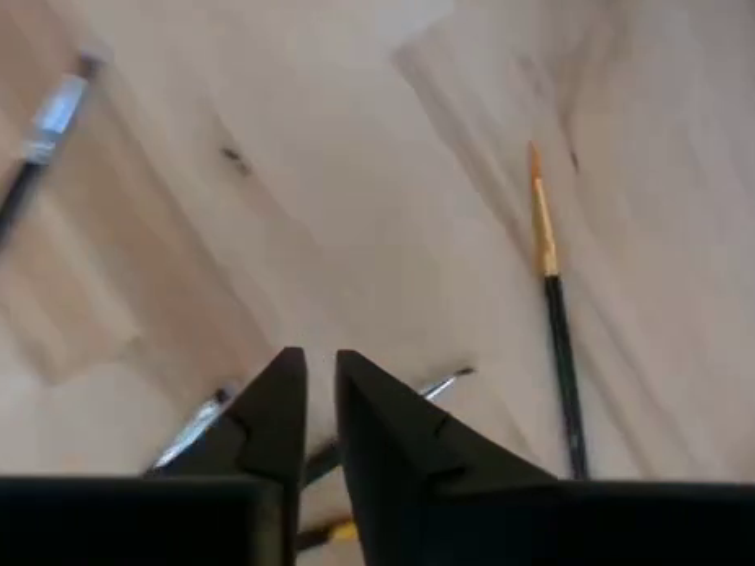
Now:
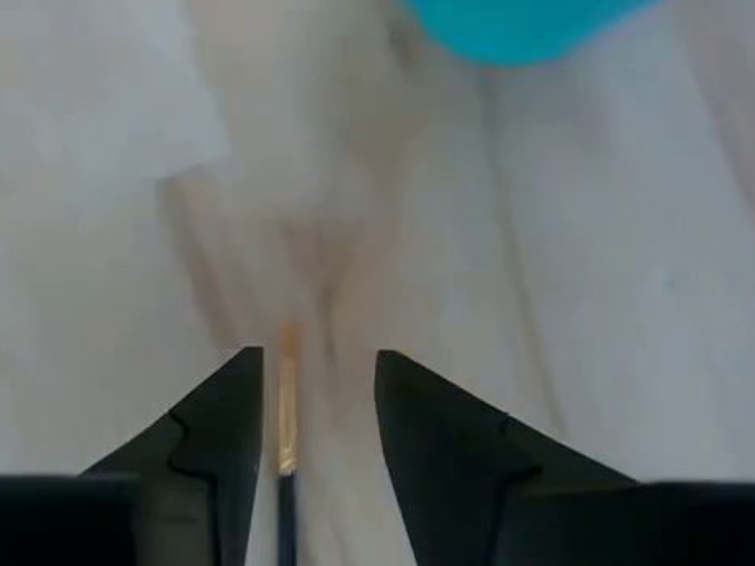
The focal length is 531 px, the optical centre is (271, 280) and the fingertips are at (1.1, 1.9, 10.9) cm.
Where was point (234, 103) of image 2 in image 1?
out of view
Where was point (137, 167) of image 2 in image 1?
[376, 40]
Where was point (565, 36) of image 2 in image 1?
out of view
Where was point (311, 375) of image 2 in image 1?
[560, 189]
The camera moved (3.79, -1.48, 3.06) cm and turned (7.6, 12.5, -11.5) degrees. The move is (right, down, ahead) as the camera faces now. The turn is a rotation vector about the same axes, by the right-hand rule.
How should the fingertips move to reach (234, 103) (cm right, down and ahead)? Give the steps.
In image 1: out of view, so can't triangulate
Depth by eye ≈ 12.4 cm
Right of the camera = (x − centre x) × depth ÷ focal length = (234 − 271) × 12.4 ÷ 531 = -0.9 cm
Down from the camera = (y − centre y) × depth ÷ focal length = (103 − 280) × 12.4 ÷ 531 = -4.1 cm
From the fingertips = (right, down, depth) − fingertips = (-0.9, -4.1, 12.4) − (1.1, 1.9, 10.9) = (-2.0, -6.0, 1.5) cm
Between the fingers? no
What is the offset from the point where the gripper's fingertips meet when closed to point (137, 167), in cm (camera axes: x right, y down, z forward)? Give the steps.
In image 1: (376, 40)
Lens distortion: small
With the camera's turn undone = (376, 40) rotated by (-7.6, -12.5, 11.5) degrees = (293, 138)
Disparity in x = 293 − 137 = 156 px
Pixels from centre = 293 − 271 = 22 px
Depth = (focal length × move right − pixels from centre × move ahead) ÷ disparity = (531 × 3.79 − 22 × 3.06) ÷ 156 = (2012.49 − 67.32) ÷ 156 = 1945.17 ÷ 156 = 12.5 cm
Right of the camera = (x − centre x) × depth ÷ focal length = (137 − 271) × 12.5 ÷ 531 = -3.2 cm
Down from the camera = (y − centre y) × depth ÷ focal length = (167 − 280) × 12.5 ÷ 531 = -2.7 cm
From the fingertips = (right, down, depth) − fingertips = (-3.2, -2.7, 12.5) − (1.1, 1.9, 10.9) = (-4.3, -4.6, 1.6) cm
Between the fingers? no
